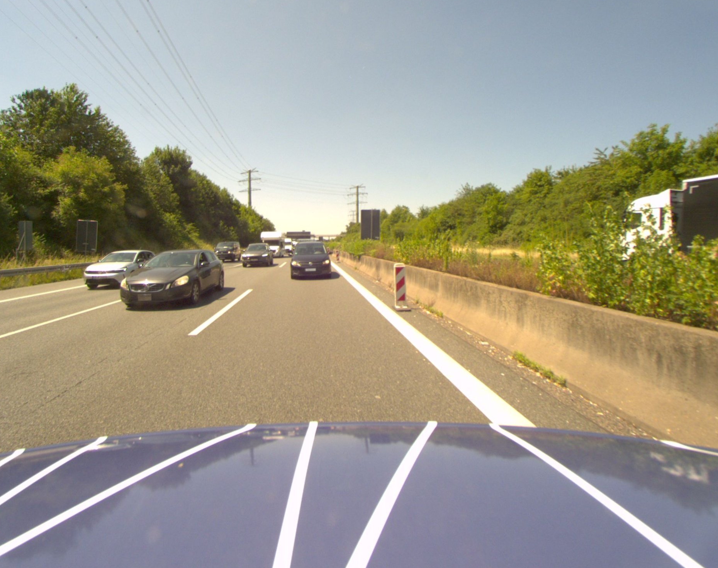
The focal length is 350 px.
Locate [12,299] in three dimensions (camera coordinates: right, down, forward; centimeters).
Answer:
(-1196, 58, 1075)

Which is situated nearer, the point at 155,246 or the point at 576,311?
the point at 576,311

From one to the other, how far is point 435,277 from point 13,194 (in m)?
27.6

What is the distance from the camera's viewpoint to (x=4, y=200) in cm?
1778

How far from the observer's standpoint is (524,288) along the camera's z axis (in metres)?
4.97

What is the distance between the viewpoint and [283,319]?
7747 mm

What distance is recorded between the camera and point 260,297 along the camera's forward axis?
35.5 ft

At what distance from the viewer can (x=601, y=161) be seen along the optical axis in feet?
120

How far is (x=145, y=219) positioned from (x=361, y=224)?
29648 millimetres

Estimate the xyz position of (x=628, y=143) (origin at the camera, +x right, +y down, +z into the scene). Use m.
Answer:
(24.46, -13.15, 34.85)

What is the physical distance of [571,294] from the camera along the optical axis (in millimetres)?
4196

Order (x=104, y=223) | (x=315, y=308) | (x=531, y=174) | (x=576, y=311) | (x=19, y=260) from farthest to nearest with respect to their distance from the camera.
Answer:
(x=531, y=174)
(x=104, y=223)
(x=19, y=260)
(x=315, y=308)
(x=576, y=311)

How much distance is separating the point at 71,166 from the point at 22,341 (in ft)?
77.3

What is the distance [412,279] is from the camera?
9.69 metres

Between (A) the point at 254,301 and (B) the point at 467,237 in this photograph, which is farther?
(B) the point at 467,237

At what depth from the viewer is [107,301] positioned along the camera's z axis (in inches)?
406

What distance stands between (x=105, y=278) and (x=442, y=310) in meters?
12.0

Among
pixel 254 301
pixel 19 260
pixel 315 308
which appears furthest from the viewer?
pixel 19 260

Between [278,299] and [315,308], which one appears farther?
[278,299]

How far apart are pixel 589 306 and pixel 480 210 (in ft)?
190

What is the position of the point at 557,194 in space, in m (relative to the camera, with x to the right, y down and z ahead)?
(22.53, -10.63, 43.45)

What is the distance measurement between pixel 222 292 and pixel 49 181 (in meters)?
21.9

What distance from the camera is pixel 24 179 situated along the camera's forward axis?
21.5 m
